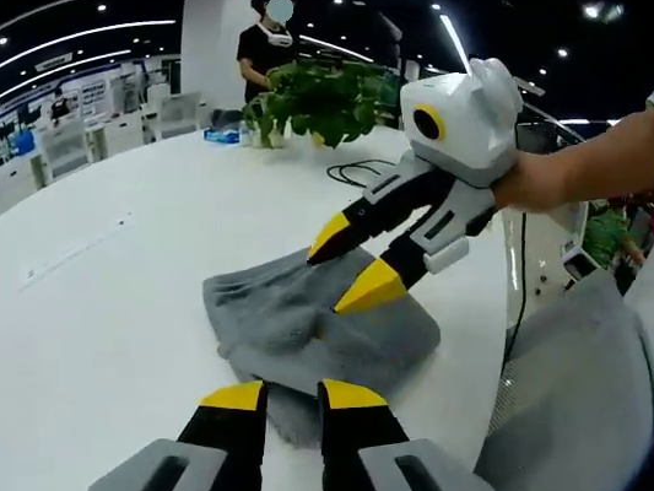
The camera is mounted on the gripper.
Question: How much distance separates the camera from the potted plant at (x=324, y=101)? Tell me briefly.
Answer: That's 582 millimeters.

Question: Depth estimate for point (x=249, y=206), please. Tell me briefly.
Answer: Roughly 446 millimeters from the viewpoint.

Question: depth from camera for the white round table at (x=103, y=309)
Tell me briefly.
Answer: Somewhere near 212 millimeters.

Question: I need to know which is nearer the camera, point (x=322, y=136) or point (x=161, y=98). Tell me briefly.
Answer: Point (x=322, y=136) is closer to the camera.

Question: need distance the potted plant at (x=324, y=101) to the white round table at (x=103, y=309)
Tell me briefly.
Answer: approx 624 millimeters

